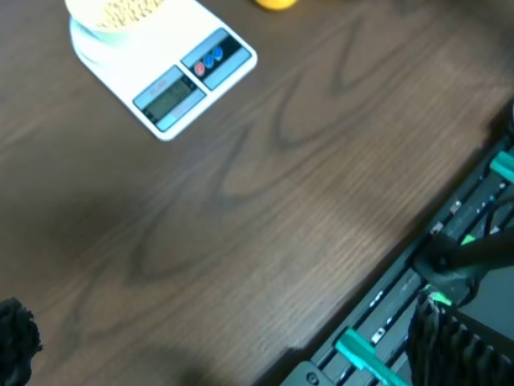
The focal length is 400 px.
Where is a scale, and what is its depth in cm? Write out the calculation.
Location: (170, 67)
Edges: (112, 91), (201, 5)
Apparent size = √((201 − 112)² + (91 − 5)²) = 124 px
Physical size ≈ 15.3 cm
Distance from the camera = focal length × physical size / apparent size = 400 × 15.3 / 124 = 49.4 cm
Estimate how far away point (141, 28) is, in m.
0.421
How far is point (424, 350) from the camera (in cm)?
8.8
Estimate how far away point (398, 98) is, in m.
0.453
